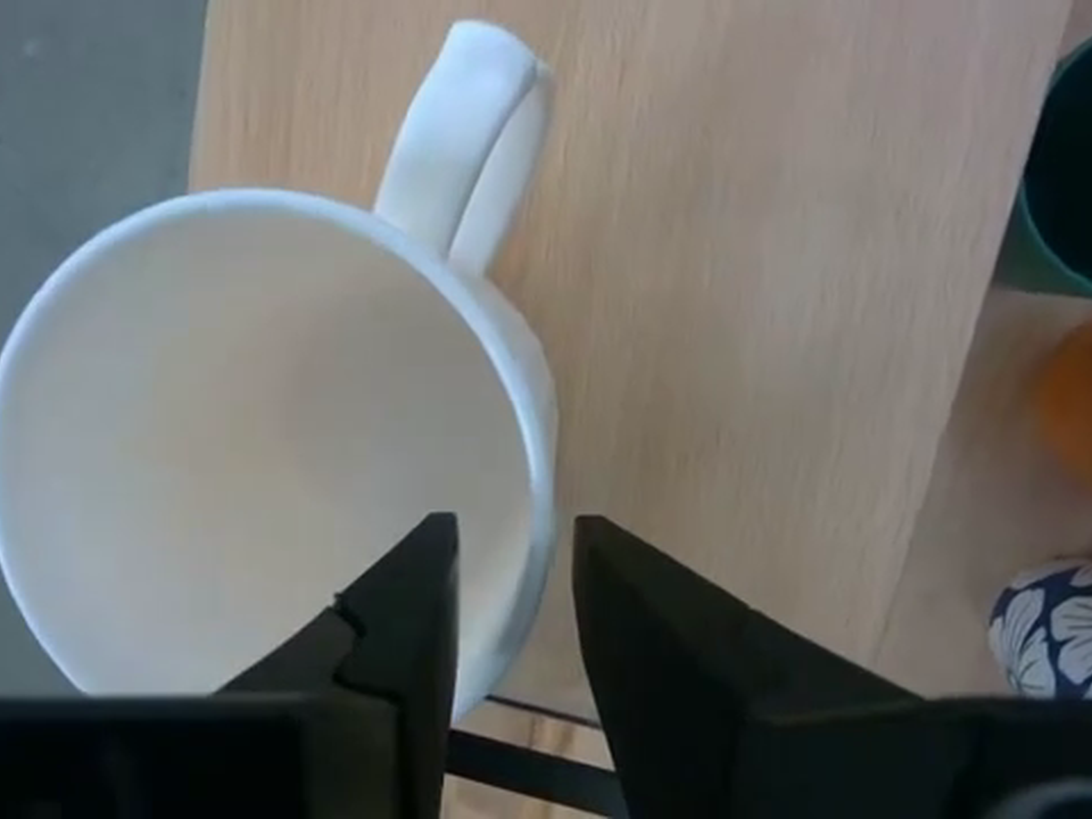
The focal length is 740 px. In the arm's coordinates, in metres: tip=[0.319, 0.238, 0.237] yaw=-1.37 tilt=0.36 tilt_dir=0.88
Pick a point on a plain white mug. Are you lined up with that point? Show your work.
Plain white mug: at (240, 433)
Where the gripper would land: (568, 468)
Error right in the picture ≈ -0.061 m
Error up in the picture ≈ 0.013 m
Picture right, in the arm's axes = (cos(yaw), sin(yaw)) = (cos(-1.37), sin(-1.37)) = (0.199, -0.980)
Picture up, in the arm's axes = (-sin(yaw), cos(yaw)) = (0.980, 0.199)
Move = error right × picture right + error up × picture up = -0.061 × (0.199, -0.980) + 0.013 × (0.980, 0.199) = (0.001, 0.062) m
Target = tip + move = (0.319, 0.238) + (0.001, 0.062) = (0.320, 0.300) m
Distance to move = √(0.001² + 0.062²) = 0.062 m
Lined up (within 0.02 m)? 0.062 ≥ 0.02, so no
